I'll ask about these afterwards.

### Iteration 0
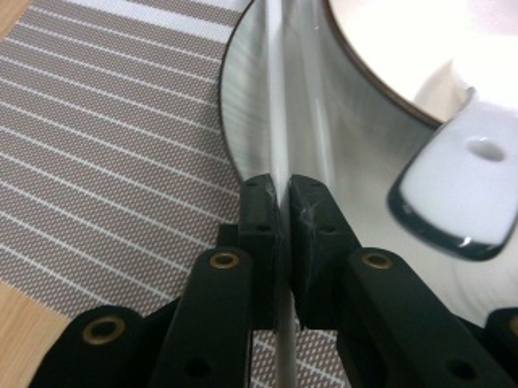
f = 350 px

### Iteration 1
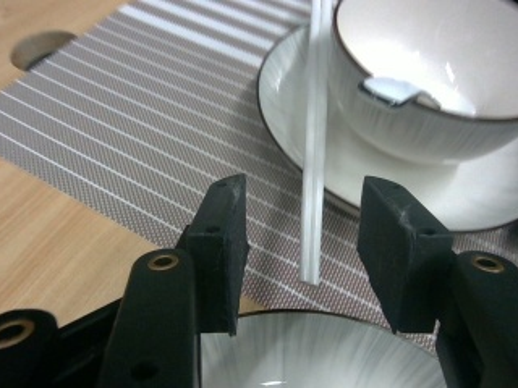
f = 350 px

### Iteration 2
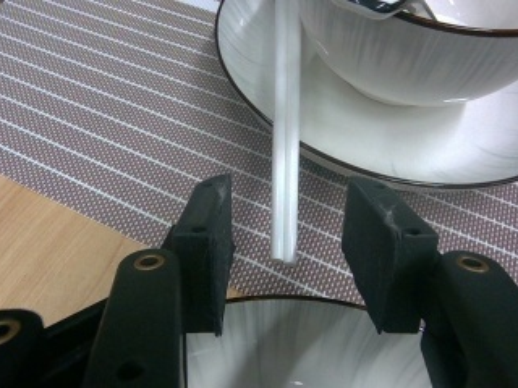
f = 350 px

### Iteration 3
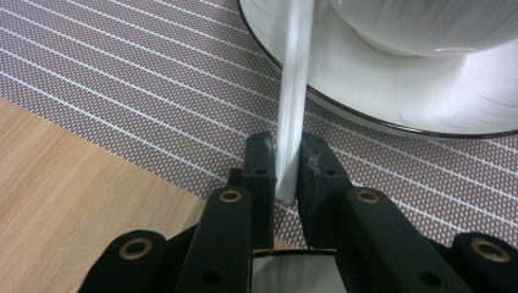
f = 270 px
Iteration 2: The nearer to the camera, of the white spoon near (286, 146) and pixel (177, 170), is the white spoon near (286, 146).
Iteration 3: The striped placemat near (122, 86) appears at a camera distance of six inches.
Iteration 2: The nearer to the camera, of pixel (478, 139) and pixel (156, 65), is pixel (478, 139).
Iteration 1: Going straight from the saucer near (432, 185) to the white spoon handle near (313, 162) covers three inches.
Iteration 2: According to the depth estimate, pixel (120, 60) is eight inches from the camera.
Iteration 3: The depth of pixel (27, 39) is six inches.
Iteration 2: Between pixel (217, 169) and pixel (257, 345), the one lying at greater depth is pixel (217, 169).
